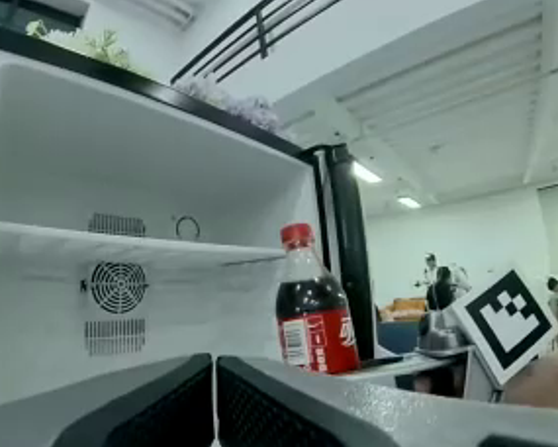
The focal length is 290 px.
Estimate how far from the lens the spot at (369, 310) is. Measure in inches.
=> approximately 14.4 inches
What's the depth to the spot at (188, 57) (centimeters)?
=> approximately 336.5 centimeters
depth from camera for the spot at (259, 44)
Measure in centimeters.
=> approximately 252.9 centimeters
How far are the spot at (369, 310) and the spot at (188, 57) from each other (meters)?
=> approximately 3.948 meters
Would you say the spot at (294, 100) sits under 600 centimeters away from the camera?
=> yes
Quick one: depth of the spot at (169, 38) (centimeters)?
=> approximately 351.0 centimeters
